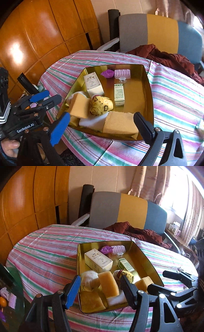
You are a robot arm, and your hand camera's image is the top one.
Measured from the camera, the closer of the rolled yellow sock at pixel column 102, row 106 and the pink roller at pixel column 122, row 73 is the rolled yellow sock.
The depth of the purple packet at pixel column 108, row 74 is 12.4 in.
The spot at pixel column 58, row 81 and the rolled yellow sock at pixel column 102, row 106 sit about 16.3 in from each other.
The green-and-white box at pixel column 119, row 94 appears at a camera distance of 9.4 in.
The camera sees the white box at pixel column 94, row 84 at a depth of 10.6 in.
